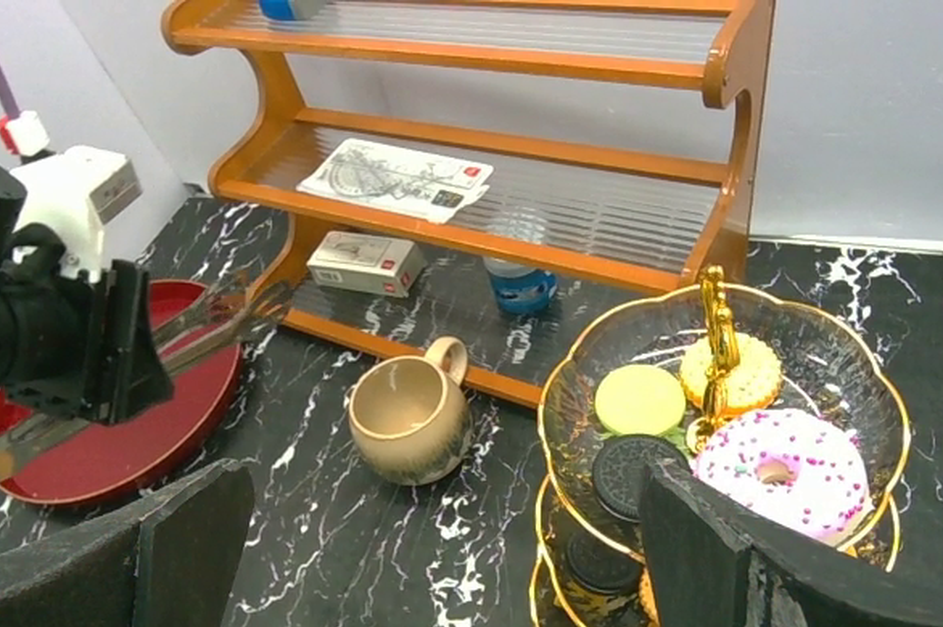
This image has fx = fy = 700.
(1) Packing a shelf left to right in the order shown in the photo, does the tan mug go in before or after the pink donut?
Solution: Before
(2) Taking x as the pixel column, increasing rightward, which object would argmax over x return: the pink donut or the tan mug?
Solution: The pink donut
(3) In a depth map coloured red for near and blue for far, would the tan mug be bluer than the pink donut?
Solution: Yes
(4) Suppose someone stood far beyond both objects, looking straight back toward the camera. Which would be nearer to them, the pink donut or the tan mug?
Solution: The tan mug
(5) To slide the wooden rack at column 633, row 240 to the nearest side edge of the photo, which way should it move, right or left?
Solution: Right
